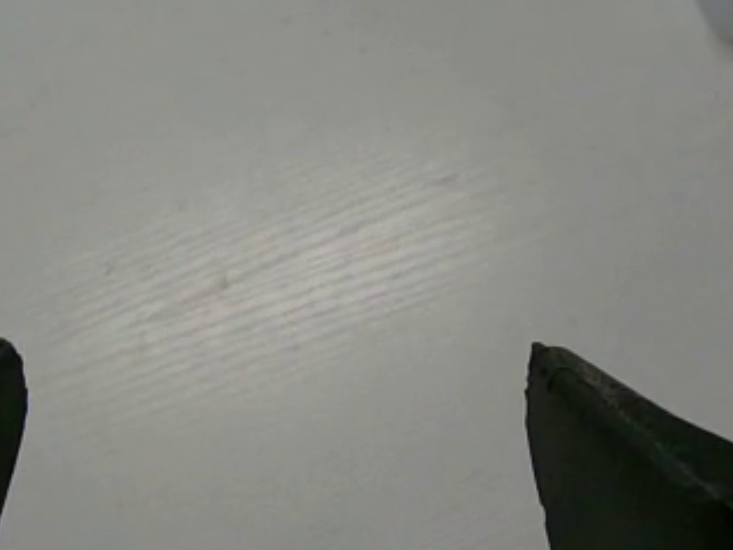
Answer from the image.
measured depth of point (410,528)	14 in
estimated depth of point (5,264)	15 in
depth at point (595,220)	15 in
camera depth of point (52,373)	14 in
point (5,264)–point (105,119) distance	3 in
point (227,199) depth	15 in
